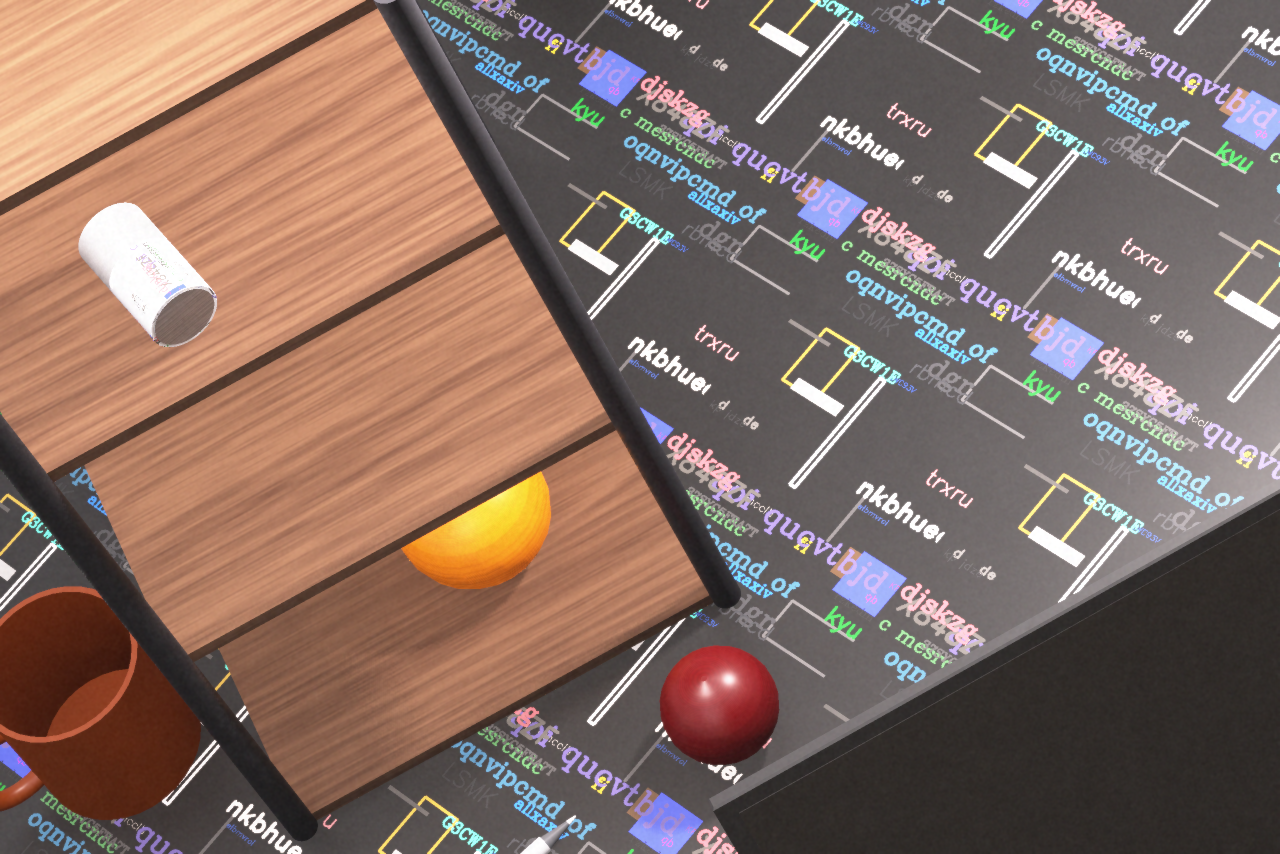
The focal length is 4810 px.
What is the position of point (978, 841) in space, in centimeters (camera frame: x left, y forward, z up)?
(-14.8, 209.6, -18.1)

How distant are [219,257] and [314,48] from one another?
11.0 cm

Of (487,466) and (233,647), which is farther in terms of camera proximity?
(233,647)

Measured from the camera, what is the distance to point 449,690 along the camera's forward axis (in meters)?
2.348

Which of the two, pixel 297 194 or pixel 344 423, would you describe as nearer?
pixel 297 194

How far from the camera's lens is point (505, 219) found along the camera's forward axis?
203.8 cm

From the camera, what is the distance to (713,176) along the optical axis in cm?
246.6

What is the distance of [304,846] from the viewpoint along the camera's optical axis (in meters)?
2.336

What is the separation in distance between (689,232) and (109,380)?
47.0 cm

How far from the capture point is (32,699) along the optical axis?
2386mm

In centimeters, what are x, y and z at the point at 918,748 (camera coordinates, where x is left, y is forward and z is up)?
(-11.9, 205.6, -13.7)

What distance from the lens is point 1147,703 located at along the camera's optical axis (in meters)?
2.082

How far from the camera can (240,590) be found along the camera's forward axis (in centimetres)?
220.2

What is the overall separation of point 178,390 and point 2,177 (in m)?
0.172

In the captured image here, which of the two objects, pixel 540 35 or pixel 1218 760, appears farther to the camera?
pixel 540 35

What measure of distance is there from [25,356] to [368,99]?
0.612ft

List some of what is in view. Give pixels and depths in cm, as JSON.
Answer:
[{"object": "ball", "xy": [719, 705], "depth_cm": 225.0}]

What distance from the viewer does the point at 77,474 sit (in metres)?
2.483
